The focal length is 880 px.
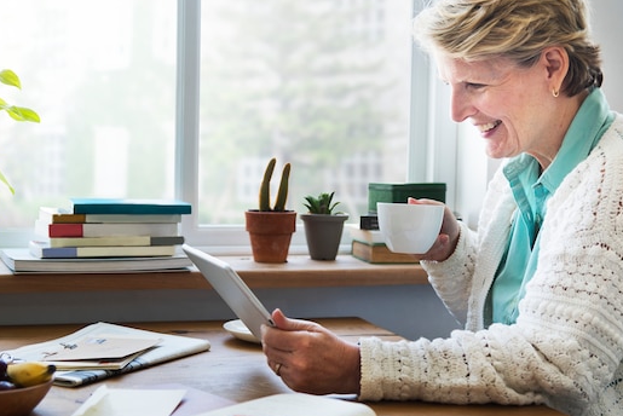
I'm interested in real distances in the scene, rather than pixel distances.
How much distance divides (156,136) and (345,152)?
0.51 m

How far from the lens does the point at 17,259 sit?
73.0 inches

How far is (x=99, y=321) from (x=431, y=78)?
1109 millimetres

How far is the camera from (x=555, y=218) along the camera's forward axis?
4.68 ft

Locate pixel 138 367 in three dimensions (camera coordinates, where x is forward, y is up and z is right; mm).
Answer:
(1463, -264, -287)

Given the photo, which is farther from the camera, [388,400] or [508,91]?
[508,91]

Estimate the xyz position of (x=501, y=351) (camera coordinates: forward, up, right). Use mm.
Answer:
(1284, -208, 276)

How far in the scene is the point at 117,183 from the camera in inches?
87.0

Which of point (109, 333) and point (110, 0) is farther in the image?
point (110, 0)

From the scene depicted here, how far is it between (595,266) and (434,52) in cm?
56

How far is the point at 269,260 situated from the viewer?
2099mm

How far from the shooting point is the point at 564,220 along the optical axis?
138 centimetres

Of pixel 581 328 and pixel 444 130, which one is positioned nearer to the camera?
pixel 581 328

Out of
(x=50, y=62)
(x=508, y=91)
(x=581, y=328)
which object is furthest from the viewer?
(x=50, y=62)

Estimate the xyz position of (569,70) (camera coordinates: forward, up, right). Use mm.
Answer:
(1551, 240, 450)

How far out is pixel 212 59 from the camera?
7.41 feet

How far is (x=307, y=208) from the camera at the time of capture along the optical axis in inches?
87.8

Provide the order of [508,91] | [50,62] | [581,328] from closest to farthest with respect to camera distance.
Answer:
[581,328] → [508,91] → [50,62]

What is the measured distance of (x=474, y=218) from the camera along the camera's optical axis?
2.33m

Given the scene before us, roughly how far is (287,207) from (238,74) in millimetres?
366

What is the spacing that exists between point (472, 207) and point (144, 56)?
932 mm

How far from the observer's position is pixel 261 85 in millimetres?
2300

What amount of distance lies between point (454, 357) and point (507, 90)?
52 centimetres
